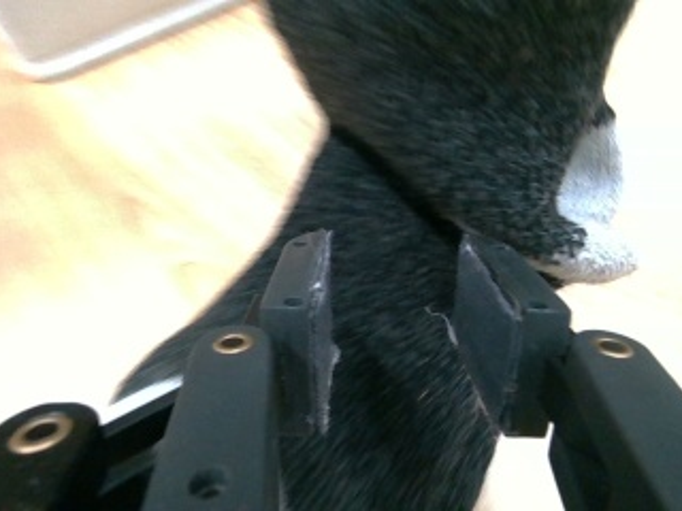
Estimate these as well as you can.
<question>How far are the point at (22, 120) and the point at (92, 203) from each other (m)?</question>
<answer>0.075 m.</answer>
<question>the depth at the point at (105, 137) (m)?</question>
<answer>0.225 m.</answer>
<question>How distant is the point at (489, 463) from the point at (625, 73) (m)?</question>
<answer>0.215 m.</answer>
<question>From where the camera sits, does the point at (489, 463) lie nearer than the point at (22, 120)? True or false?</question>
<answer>True.</answer>
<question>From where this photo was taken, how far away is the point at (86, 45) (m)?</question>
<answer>0.257 m.</answer>
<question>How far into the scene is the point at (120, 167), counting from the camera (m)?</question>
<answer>0.213 m.</answer>
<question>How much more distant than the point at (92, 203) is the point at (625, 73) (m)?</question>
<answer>0.031 m.</answer>
